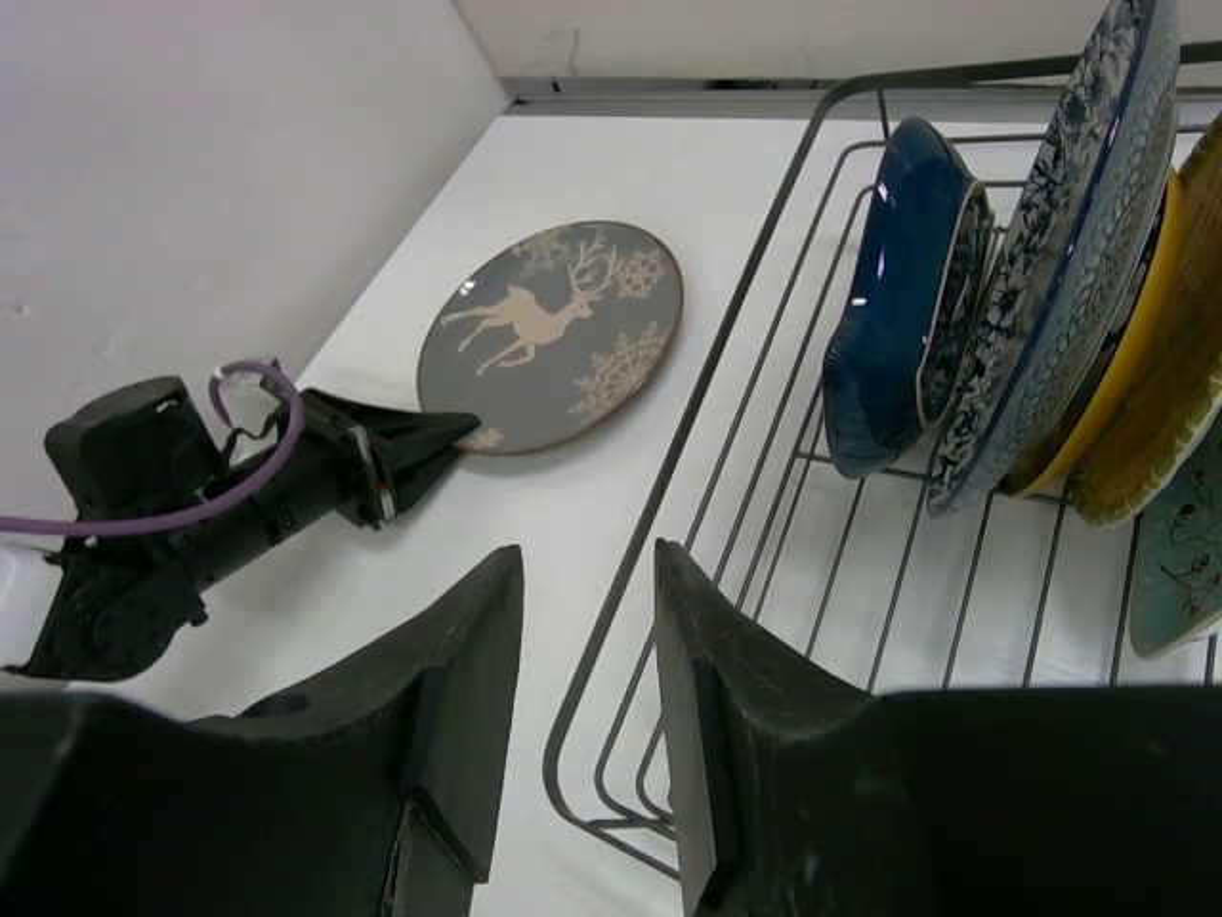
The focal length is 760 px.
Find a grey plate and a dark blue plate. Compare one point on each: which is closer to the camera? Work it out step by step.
Grey plate: at (562, 325), depth ≈ 55.9 cm
Dark blue plate: at (892, 358), depth ≈ 30.1 cm
Comparison: 30.1 < 55.9
Closer to the camera: dark blue plate
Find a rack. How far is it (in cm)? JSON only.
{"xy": [999, 593], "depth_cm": 35.6}
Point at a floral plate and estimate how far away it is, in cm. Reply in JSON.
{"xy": [1079, 228], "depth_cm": 21.5}
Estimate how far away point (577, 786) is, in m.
0.391
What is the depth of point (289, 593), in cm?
54.3
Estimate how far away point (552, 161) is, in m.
0.690
